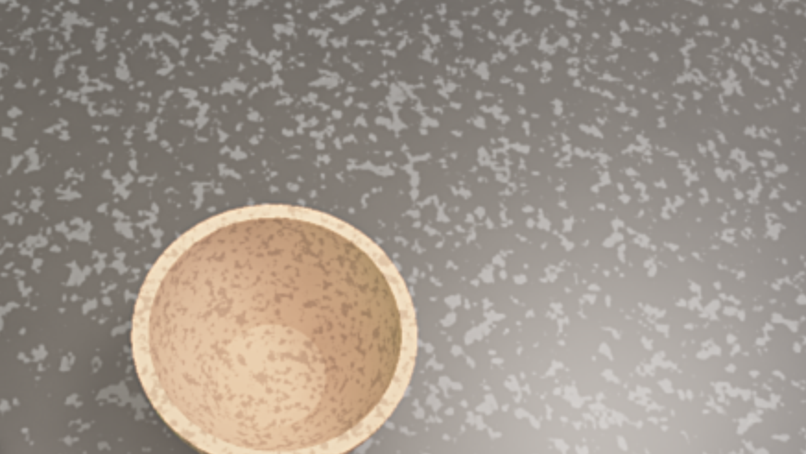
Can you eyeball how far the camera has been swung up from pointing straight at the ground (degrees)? 32
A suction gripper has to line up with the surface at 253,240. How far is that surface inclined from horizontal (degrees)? 77
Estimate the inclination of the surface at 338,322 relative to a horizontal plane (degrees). 53
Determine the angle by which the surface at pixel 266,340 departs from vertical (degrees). 90
